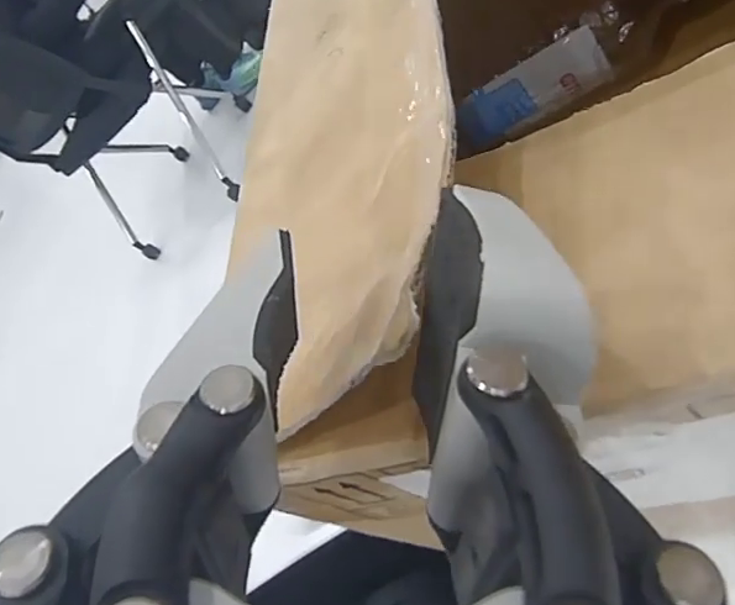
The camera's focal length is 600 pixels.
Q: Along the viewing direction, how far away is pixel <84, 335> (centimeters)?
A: ~216.7 centimeters
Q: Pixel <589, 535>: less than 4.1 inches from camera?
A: yes
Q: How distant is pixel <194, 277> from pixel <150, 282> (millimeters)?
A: ~263 millimeters
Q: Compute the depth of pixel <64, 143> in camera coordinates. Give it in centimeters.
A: ~178.2 centimeters
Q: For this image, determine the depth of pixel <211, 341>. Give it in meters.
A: ~0.097 meters
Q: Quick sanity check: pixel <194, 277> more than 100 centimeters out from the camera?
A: yes
